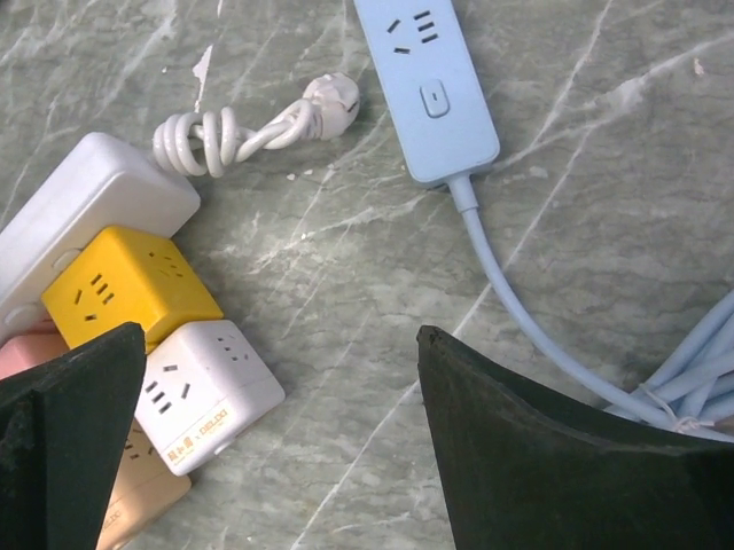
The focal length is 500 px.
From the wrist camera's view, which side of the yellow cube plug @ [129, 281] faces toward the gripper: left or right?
right
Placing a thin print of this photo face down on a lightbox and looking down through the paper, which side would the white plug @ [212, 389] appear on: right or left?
right
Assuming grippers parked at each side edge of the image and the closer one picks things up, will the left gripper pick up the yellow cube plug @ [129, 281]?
yes
